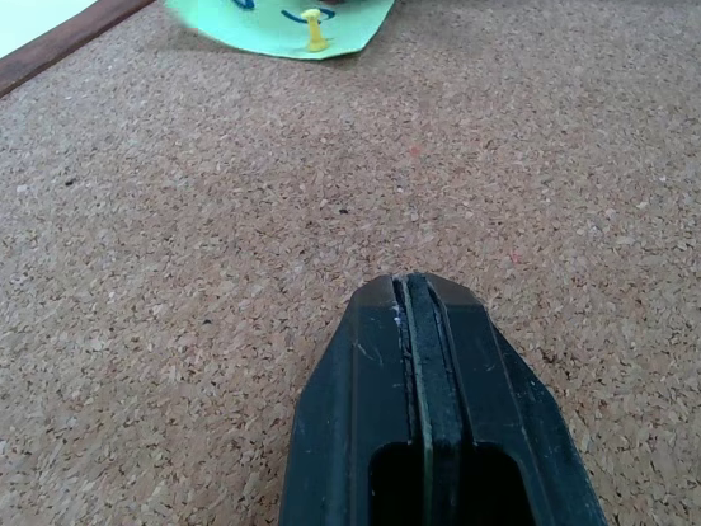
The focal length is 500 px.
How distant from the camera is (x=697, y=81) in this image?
0.499 ft

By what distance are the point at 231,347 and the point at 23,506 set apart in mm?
45

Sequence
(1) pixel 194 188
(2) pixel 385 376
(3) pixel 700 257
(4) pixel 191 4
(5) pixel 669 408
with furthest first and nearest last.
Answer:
(4) pixel 191 4
(1) pixel 194 188
(3) pixel 700 257
(5) pixel 669 408
(2) pixel 385 376

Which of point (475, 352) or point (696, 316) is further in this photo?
point (696, 316)

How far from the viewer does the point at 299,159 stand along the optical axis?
0.462 ft

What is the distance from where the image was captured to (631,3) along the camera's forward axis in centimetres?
18.5

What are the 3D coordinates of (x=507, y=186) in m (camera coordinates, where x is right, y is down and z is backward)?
(0.041, -0.020, -0.129)

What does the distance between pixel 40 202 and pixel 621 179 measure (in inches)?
6.15

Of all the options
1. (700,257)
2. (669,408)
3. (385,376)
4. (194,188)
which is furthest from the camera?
(194,188)

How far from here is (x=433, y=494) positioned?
6.2 centimetres

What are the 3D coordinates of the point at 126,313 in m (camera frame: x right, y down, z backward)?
(-0.050, 0.011, -0.112)

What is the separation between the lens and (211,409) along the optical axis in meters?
0.10

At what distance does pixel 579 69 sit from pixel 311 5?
104 mm

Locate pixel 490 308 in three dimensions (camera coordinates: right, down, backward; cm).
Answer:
(3.0, 1.0, -10.7)

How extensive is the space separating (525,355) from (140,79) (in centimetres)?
15.4

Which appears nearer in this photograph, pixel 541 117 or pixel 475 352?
pixel 475 352

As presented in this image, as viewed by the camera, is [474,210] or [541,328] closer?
[541,328]

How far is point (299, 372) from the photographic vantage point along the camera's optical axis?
0.331 ft

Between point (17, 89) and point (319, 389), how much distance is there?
0.17m

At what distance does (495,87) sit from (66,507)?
0.506 ft

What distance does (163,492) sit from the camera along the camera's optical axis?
3.49 inches

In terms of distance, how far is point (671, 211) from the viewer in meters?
0.12

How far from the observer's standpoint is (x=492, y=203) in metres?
0.12
